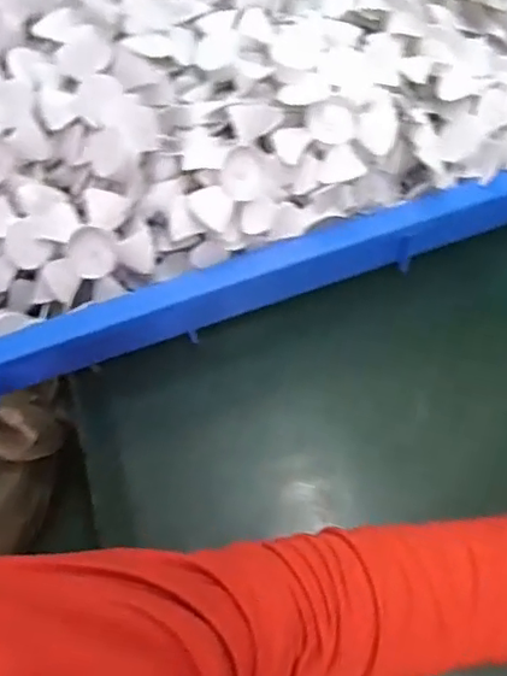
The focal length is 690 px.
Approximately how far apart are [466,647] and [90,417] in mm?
272

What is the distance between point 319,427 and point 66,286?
187mm

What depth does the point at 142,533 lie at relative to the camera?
1.399 feet

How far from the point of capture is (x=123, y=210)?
1.405 feet

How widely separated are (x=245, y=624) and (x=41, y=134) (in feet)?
1.070

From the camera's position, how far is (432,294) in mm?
486

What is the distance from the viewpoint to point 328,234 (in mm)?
444

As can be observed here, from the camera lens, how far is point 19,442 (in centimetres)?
103.4

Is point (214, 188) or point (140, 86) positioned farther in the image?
point (140, 86)

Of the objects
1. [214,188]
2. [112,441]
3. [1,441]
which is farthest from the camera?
[1,441]

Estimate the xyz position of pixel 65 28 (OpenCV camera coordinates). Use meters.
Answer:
(-0.121, -0.200, 0.462)

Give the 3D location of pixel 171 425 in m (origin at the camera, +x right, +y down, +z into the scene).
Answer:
(-0.053, 0.059, 0.457)

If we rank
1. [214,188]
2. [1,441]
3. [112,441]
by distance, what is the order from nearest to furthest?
[214,188], [112,441], [1,441]

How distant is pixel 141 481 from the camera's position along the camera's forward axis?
0.438 meters

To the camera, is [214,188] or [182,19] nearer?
[214,188]

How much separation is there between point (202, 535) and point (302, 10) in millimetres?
346

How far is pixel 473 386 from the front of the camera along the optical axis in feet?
1.507

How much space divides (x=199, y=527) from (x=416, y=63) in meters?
0.326

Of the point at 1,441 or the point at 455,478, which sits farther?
the point at 1,441

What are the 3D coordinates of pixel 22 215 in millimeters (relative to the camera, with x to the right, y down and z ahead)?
(-146, -77, 449)

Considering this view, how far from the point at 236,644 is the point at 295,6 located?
1.276 feet

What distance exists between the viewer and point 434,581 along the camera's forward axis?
340 millimetres

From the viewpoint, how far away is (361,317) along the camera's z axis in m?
0.488
